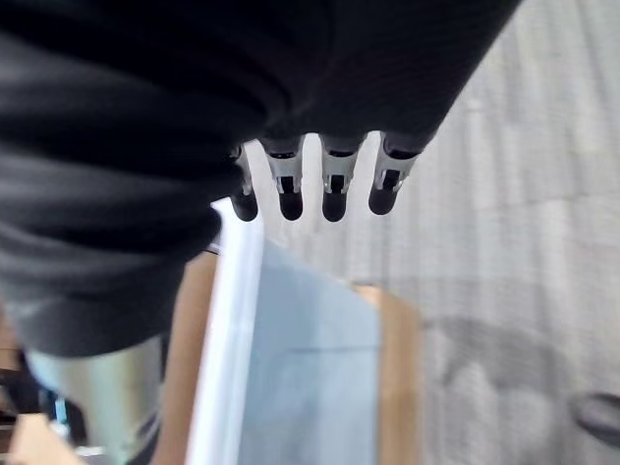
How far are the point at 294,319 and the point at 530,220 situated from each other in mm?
482

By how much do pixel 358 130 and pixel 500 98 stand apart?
70.7 cm

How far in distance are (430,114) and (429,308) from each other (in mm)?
592

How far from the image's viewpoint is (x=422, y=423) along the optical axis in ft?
1.901

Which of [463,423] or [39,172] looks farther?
[463,423]

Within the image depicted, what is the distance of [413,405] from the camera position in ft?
1.955

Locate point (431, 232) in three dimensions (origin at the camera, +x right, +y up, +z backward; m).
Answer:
(0.253, 0.000, -0.664)

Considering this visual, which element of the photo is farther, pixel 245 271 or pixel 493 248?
pixel 493 248

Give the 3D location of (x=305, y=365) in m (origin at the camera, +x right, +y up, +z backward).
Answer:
(-0.006, -0.161, -0.368)

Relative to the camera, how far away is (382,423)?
572 millimetres

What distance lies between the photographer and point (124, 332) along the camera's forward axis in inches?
2.76

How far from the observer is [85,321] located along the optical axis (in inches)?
2.48

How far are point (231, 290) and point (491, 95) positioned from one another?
2.261 ft

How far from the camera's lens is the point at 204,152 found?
0.195ft

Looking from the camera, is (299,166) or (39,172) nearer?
(39,172)

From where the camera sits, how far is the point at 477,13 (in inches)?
2.64

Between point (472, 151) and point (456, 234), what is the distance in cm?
17.7

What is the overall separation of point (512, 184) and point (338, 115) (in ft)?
2.085

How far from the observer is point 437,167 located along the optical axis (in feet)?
2.277

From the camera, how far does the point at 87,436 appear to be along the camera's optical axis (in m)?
0.089

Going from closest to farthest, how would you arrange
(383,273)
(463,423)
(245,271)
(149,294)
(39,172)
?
(39,172) < (149,294) < (245,271) < (463,423) < (383,273)

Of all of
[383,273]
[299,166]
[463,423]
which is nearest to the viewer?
[299,166]

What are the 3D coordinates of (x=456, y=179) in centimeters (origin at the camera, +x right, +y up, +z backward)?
(30.1, 10.9, -66.6)
